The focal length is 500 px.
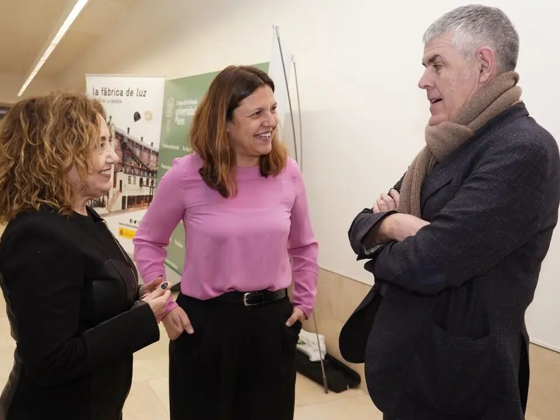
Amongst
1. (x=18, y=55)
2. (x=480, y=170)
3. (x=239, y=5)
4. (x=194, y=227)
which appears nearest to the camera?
(x=480, y=170)

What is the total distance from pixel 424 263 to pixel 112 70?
9.66 meters

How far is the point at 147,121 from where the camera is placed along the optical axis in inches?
211

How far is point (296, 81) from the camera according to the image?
12.6 feet

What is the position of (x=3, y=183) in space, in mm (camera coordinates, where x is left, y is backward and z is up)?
(729, -1302, 70)

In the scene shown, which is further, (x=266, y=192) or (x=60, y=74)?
(x=60, y=74)

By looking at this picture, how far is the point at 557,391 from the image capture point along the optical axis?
7.16 feet

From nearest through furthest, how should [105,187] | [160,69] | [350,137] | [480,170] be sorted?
1. [480,170]
2. [105,187]
3. [350,137]
4. [160,69]

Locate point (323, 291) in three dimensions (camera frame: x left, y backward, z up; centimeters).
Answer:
(-32, -368, -61)

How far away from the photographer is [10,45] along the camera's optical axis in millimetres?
11364

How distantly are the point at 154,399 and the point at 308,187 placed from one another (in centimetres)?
186

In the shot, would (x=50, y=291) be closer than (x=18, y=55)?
Yes

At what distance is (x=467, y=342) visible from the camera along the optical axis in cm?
111

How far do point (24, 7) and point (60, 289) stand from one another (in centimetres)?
877

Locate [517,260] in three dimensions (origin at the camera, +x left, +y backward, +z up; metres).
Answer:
(-0.55, -1.16, -0.12)

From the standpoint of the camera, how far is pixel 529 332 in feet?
7.55

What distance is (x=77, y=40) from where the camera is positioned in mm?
10740

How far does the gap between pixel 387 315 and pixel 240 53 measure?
13.3 feet

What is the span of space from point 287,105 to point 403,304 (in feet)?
10.0

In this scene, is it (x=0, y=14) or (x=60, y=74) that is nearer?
(x=0, y=14)

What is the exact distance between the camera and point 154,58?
7245 mm

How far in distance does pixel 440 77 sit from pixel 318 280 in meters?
2.59

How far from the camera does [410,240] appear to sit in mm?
1207
